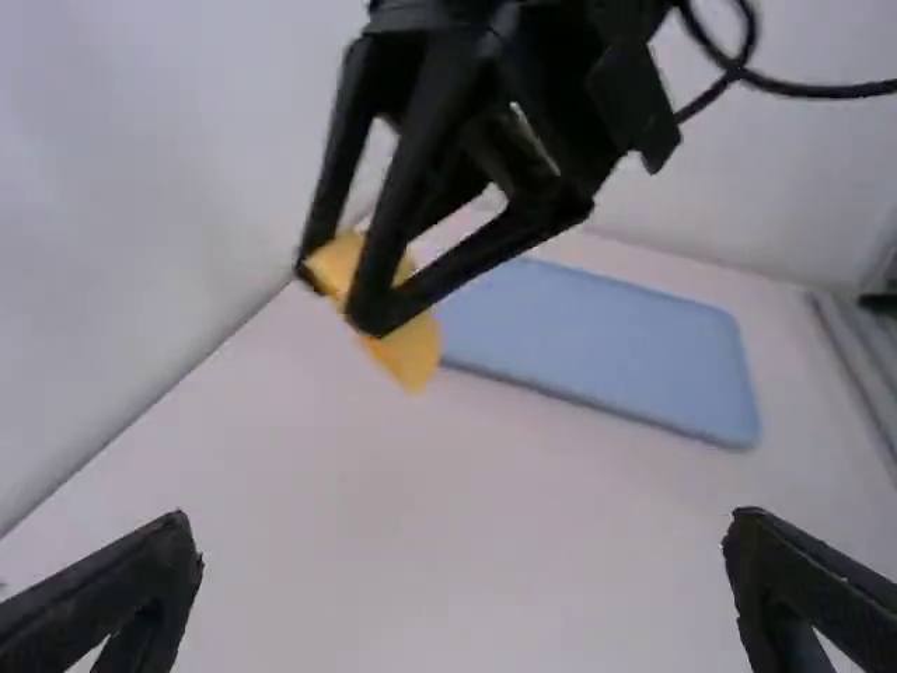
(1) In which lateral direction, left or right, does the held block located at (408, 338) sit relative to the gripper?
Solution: left
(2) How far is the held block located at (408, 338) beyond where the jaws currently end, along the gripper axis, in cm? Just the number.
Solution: 9.2
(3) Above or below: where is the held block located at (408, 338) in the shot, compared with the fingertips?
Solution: above
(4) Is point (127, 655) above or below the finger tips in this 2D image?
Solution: below
